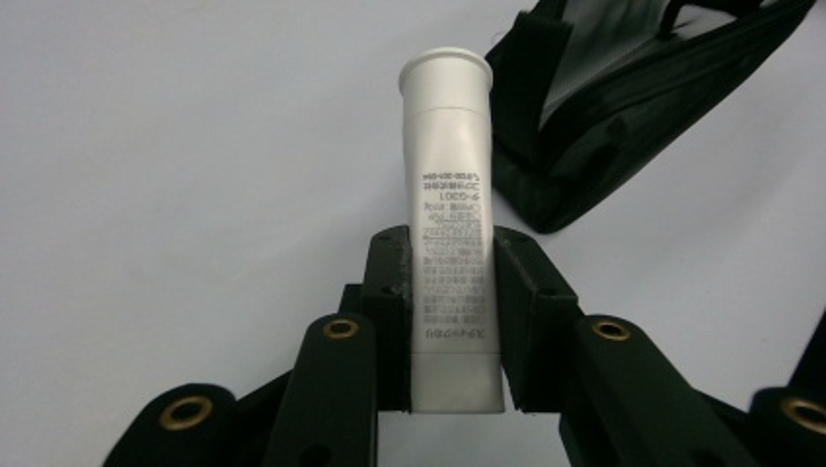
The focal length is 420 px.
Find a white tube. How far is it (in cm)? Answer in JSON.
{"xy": [449, 368], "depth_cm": 8.7}
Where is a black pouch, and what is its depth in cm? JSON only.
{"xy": [589, 113], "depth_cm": 13.8}
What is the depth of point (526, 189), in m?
0.18
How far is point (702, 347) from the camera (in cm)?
16.3
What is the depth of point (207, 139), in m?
0.21
